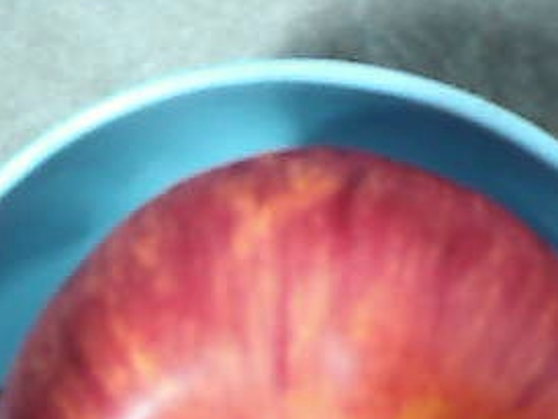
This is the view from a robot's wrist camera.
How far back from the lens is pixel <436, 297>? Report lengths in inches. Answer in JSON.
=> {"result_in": 3.3}
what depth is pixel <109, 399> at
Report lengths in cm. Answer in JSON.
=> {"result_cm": 8.5}
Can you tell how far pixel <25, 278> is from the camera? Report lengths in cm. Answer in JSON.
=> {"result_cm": 14.6}
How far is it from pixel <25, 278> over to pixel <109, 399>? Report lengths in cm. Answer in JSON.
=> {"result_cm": 6.6}
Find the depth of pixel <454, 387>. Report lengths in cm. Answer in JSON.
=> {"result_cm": 8.2}
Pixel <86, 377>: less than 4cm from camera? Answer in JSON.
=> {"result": false}
